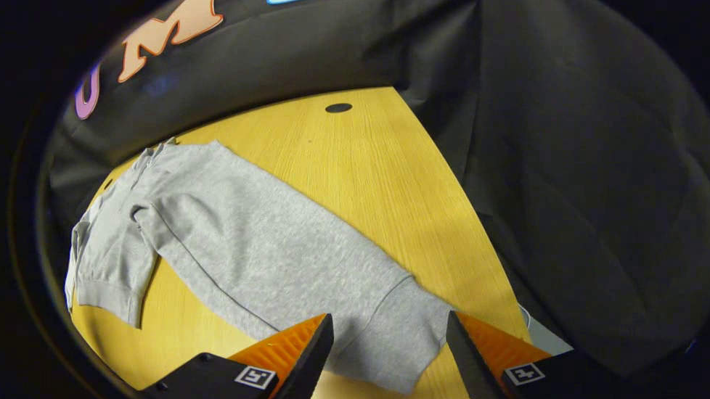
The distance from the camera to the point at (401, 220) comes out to 241 mm.
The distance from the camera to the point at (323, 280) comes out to 197 mm.
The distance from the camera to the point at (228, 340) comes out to 155 mm.
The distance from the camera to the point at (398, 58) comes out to 506 mm.
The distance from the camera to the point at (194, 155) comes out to 384 mm.
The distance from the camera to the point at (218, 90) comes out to 480 mm.
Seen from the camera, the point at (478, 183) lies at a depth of 737 mm.
